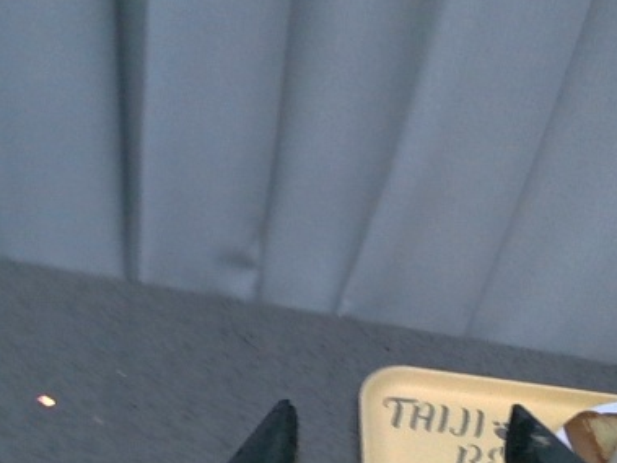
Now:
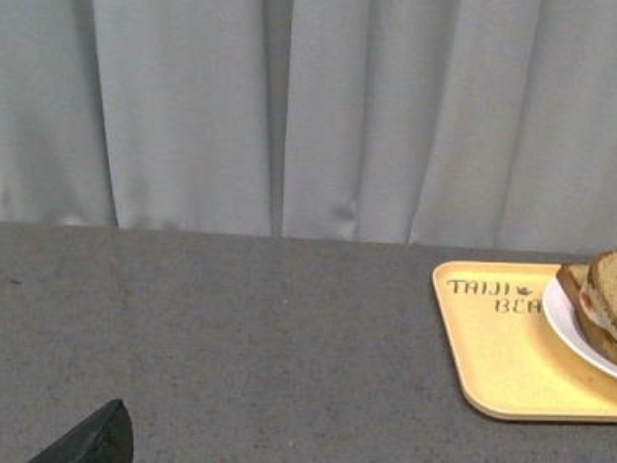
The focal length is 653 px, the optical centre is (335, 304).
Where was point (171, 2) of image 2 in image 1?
out of view
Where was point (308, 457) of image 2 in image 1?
out of view
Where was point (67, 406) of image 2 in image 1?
out of view
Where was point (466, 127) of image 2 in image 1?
[445, 154]
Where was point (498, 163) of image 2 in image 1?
[490, 217]
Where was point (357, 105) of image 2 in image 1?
[266, 92]
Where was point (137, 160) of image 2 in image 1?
out of view
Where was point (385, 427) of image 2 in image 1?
out of view
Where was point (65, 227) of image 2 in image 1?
out of view
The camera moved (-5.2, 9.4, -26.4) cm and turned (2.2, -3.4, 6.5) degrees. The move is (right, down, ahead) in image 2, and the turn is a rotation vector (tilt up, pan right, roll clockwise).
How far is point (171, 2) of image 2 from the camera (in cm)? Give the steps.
In image 1: out of view, so can't triangulate
Estimated depth ≈ 59.6 cm
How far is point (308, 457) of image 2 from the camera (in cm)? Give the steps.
In image 1: out of view, so can't triangulate
Estimated depth ≈ 46.5 cm
